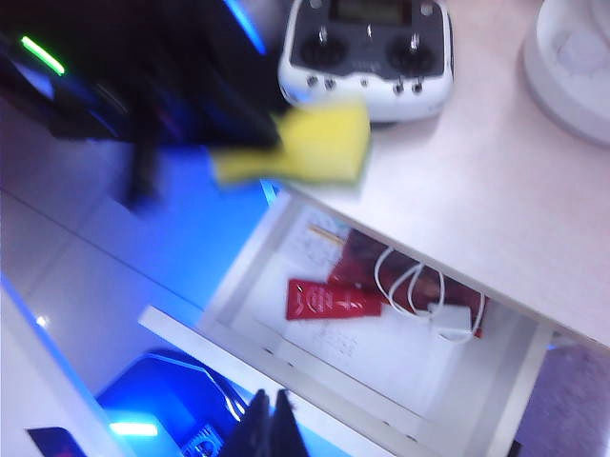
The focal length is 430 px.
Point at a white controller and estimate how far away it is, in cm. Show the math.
Location: (384, 51)
Edge pixels: (280, 60), (452, 60)
Size in pixels = 452 - 280 = 172 px
Physical size ≈ 17.1 cm
Distance = focal length · physical size / size in pixels = 430 · 17.1 / 172 = 42.8 cm
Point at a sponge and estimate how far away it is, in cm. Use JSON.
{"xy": [325, 140], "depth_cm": 27.6}
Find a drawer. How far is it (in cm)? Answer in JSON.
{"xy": [382, 387], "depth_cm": 53.5}
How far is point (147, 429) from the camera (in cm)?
88.5
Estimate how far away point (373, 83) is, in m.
0.42
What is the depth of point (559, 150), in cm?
45.0
